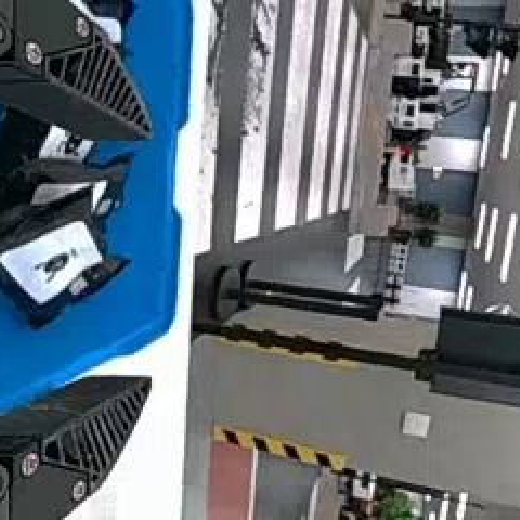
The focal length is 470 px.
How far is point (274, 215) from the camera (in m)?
3.416
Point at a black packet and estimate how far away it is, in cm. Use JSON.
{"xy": [40, 248], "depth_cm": 31.2}
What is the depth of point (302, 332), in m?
2.713
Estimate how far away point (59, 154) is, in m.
0.342
